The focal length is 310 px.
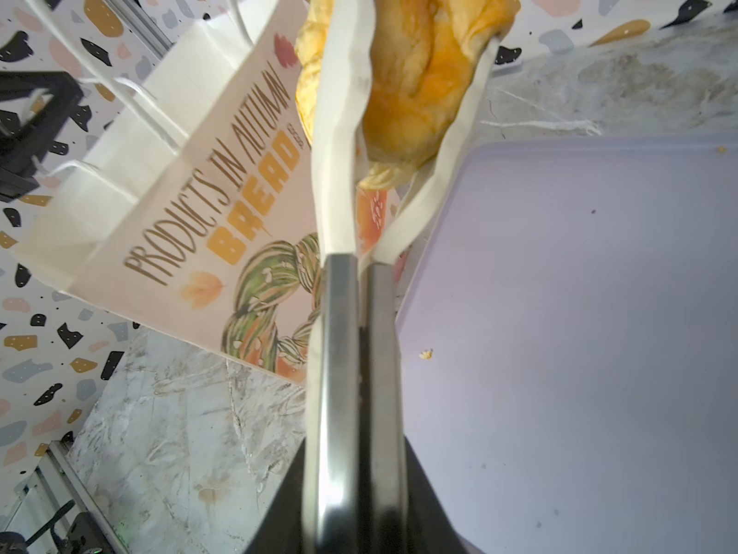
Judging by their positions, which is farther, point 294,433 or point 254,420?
point 254,420

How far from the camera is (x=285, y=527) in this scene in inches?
2.39

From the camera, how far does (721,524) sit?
195 mm

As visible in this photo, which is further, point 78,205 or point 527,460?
point 527,460

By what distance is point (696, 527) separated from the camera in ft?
0.649

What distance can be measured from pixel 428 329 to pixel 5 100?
0.392m

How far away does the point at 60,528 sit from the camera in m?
0.417

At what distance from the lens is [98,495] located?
44.0 centimetres

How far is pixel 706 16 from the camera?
373 mm

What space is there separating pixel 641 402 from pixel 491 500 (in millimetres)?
128

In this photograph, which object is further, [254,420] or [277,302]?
[254,420]

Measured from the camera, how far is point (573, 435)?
241 mm

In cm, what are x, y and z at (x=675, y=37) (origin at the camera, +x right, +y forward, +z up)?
(33.8, 35.8, 24.9)

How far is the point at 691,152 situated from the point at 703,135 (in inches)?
0.61

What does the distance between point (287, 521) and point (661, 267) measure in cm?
32.9

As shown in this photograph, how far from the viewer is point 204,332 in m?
0.173

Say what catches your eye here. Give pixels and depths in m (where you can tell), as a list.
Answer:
- golden-brown pastry [417, 76]
- small crumb [426, 353]: 0.316 m

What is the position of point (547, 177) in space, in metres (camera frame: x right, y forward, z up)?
(0.193, 0.345, 0.101)
